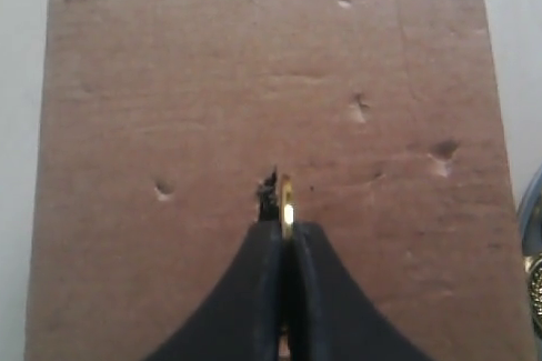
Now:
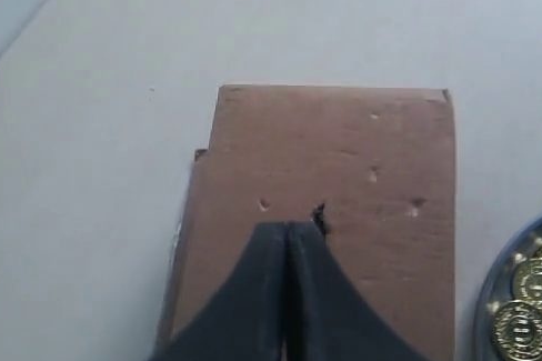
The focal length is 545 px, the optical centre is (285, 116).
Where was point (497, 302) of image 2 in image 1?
[529, 258]
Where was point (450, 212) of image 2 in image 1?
[504, 160]
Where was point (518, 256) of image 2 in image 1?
out of view
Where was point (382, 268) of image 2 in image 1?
[397, 278]
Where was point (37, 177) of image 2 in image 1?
out of view
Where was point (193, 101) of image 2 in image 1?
[39, 19]
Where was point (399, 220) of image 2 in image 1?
[415, 186]
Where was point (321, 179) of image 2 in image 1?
[264, 129]
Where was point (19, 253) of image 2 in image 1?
out of view
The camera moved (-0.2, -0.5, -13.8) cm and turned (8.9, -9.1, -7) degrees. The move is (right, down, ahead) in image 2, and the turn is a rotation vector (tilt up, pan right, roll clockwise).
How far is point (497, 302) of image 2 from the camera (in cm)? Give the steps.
Match in image 1: (529, 258)
Lens distortion: small
Corrected for the turn = (529, 258) rotated by (-8.9, 9.1, 7) degrees = (633, 411)
Parallax in x = 633 - 497 = 136 px
Pixels from centre = 633 - 285 = 348 px
Depth = (focal length · move right - pixels from centre · move ahead) / parallax = (545 · (-0.2) - 348 · (-13.8)) / 136 = (-109 - (-4802.4)) / 136 = 4693.4 / 136 = 34.5 cm
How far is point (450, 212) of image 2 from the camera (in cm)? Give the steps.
Match in image 1: (504, 160)
Lens distortion: small
Corrected for the turn = (504, 160) rotated by (-8.9, 9.1, 7) degrees = (608, 290)
Parallax in x = 608 - 450 = 158 px
Pixels from centre = 608 - 285 = 323 px
Depth = (focal length · move right - pixels from centre · move ahead) / parallax = (545 · (-0.2) - 323 · (-13.8)) / 158 = (-109 - (-4457.4)) / 158 = 4348.4 / 158 = 27.5 cm
